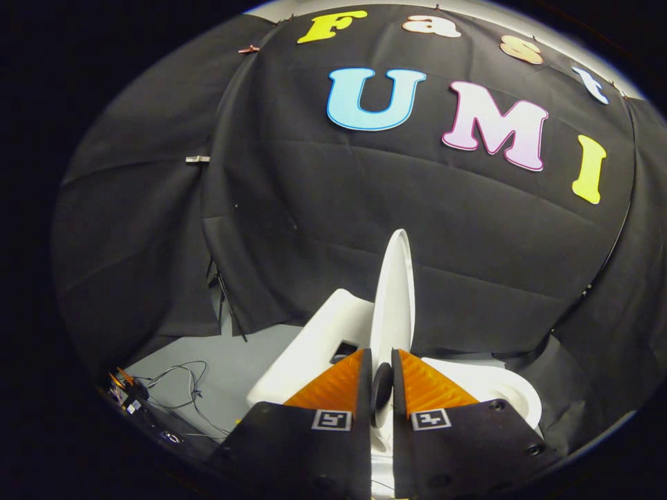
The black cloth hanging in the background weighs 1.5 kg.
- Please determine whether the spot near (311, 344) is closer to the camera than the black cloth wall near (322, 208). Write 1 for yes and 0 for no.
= 1
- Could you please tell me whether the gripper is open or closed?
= The gripper appears to be closed on a white object held between its fingers.
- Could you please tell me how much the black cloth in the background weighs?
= 1.5 kg
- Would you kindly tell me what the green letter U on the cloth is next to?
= The letter U is actually blue rather than green, and it is next to a pink and purple letter M.
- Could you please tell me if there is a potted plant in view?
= No, there is no potted plant in view.
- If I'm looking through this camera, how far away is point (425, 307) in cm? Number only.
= 78.7
